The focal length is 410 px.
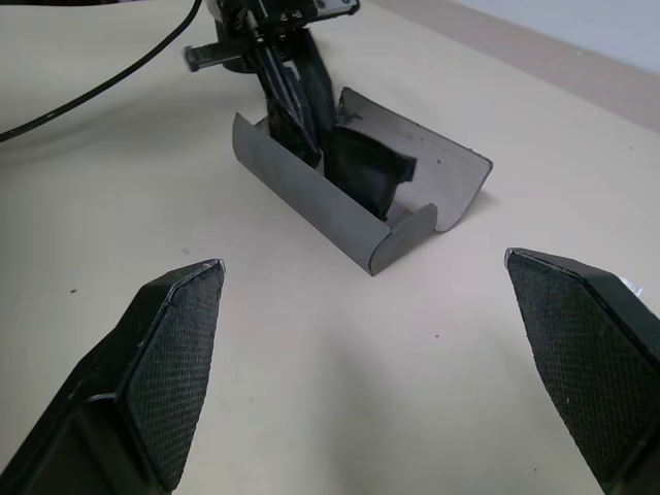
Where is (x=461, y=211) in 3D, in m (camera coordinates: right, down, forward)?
(0.092, -0.023, 0.276)

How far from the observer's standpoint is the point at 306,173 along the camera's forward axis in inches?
10.13

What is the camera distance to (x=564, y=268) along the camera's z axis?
79 mm

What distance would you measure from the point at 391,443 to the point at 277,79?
221 millimetres

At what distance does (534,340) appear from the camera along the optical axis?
0.293ft

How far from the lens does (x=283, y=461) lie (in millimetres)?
158

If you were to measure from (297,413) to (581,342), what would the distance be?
0.129 meters

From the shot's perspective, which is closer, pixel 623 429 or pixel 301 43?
pixel 623 429

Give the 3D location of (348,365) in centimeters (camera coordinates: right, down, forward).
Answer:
(1.1, 5.7, 19.3)

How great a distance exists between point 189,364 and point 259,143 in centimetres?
22.3

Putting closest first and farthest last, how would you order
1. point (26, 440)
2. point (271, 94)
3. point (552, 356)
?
point (26, 440)
point (552, 356)
point (271, 94)

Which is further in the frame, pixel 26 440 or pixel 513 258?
pixel 513 258

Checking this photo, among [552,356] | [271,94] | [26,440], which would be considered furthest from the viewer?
[271,94]

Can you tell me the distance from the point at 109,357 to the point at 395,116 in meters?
0.274

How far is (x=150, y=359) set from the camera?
6.3 centimetres

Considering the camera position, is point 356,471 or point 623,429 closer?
point 623,429

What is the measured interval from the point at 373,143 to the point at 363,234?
0.051 meters

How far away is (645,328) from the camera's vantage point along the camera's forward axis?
0.062 metres

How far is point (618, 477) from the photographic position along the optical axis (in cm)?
6.4

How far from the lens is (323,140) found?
25.4cm

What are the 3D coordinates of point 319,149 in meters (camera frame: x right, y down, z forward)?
(-0.004, -0.065, 0.274)

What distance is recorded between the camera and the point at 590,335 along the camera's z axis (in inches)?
2.74
